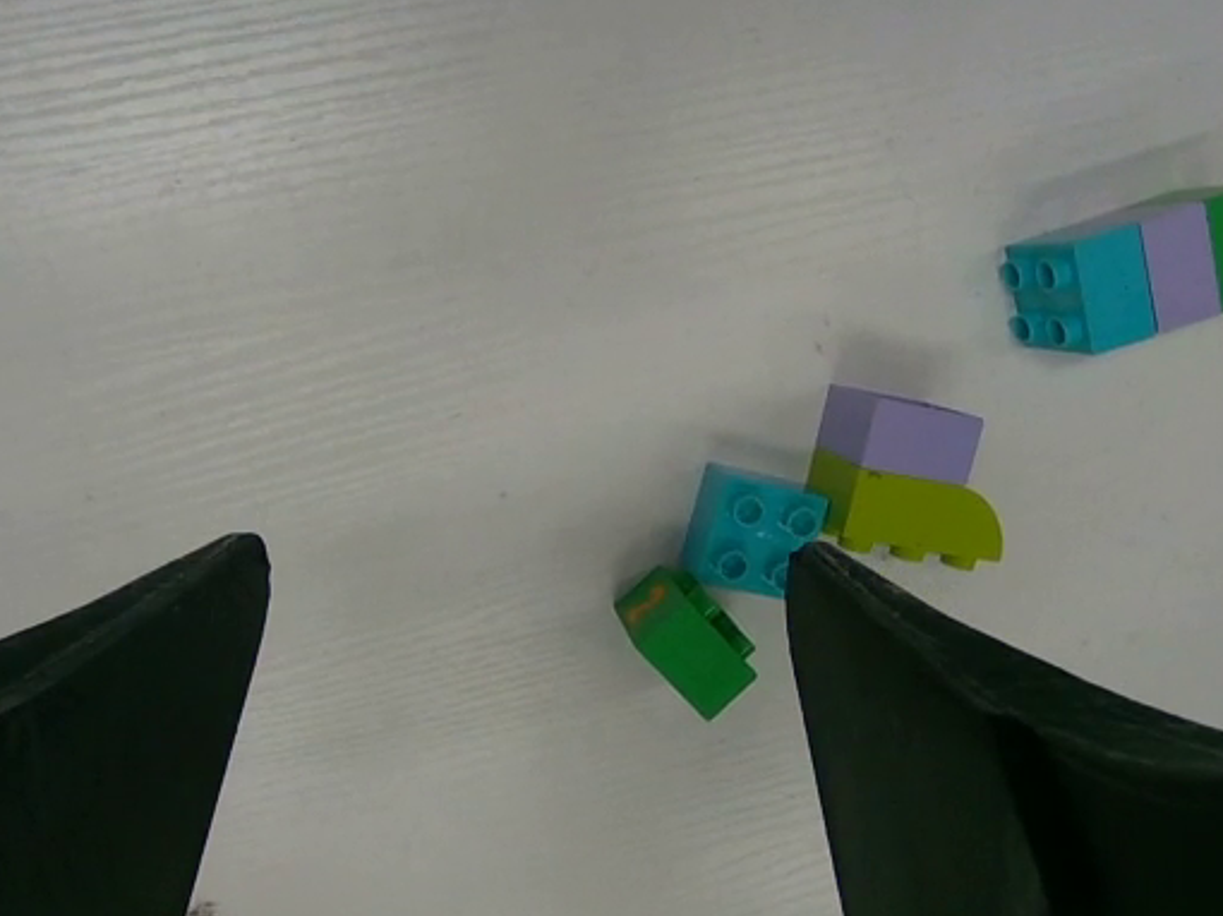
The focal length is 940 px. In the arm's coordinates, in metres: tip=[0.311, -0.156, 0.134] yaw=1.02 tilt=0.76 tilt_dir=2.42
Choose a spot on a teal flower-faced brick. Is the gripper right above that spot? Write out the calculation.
Teal flower-faced brick: pixel (751, 519)
Going straight down, the gripper lands at: (469, 456)
Gap right in the picture ≈ 0.075 m
Gap up in the picture ≈ -0.015 m
Picture right, in the arm's axes = (cos(yaw), sin(yaw)) = (cos(1.02), sin(1.02)) = (0.523, 0.852)
Picture up, in the arm's axes = (-sin(yaw), cos(yaw)) = (-0.852, 0.523)
Move = gap right · picture right + gap up · picture up = 0.075 · (0.523, 0.852) + (-0.015) · (-0.852, 0.523) = (0.052, 0.056) m
Goal = tip + move = (0.311, -0.156) + (0.052, 0.056) = (0.363, -0.100) m
Length of the move = √(0.052² + 0.056²) = 0.076 m
Lined up (within 0.02 m)? 0.076 ≥ 0.02, so no
